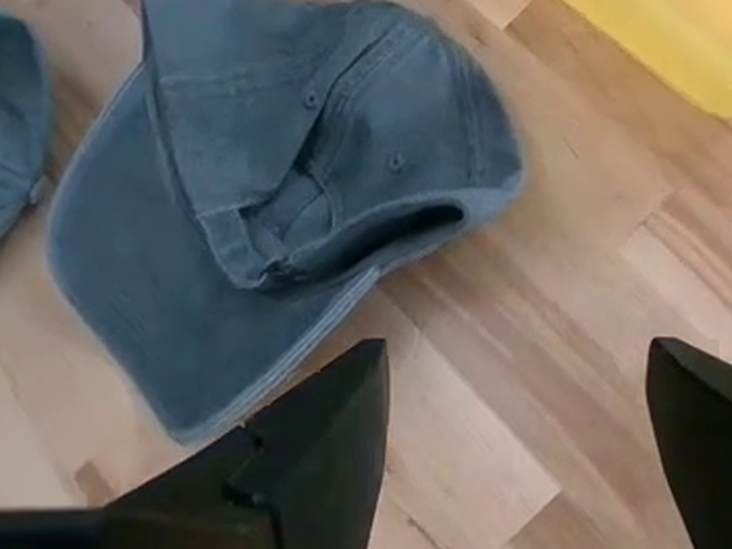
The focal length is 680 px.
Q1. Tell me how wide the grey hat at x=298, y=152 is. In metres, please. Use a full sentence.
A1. The grey hat at x=298, y=152 is roughly 0.225 m across.

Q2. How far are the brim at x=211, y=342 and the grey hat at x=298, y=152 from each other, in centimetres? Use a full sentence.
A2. The actual distance between the brim at x=211, y=342 and the grey hat at x=298, y=152 is close to 10.0 cm.

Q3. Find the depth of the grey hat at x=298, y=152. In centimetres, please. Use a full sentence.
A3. The grey hat at x=298, y=152 lies at roughly 33.2 cm from the camera.

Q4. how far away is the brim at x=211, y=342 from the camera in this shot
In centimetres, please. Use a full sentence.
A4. The camera sees the brim at x=211, y=342 at a depth of 32.0 cm.

